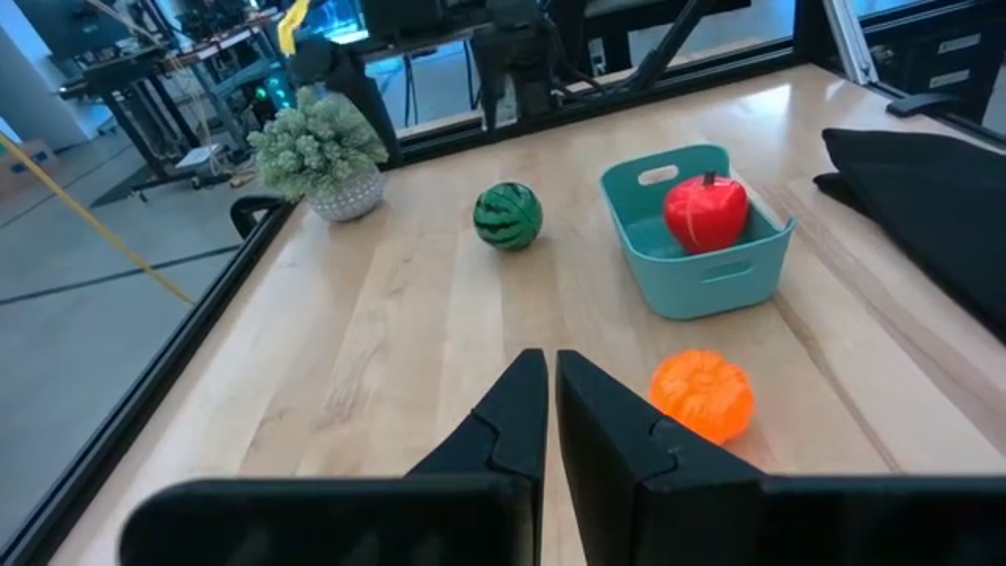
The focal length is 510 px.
Q: If the robot turned its wrist camera as little as possible so that the orange ball ended up dead centre, would it turn right or left?
A: right
Q: Which side of centre would the orange ball appear on in a copy of this photo wrongly mirrored left-to-right twice, right or left?
A: right
Q: Sweeping a ruler's edge bottom-to-top across the picture, which object does it meet first, the striped green watermelon or the orange ball?
A: the orange ball
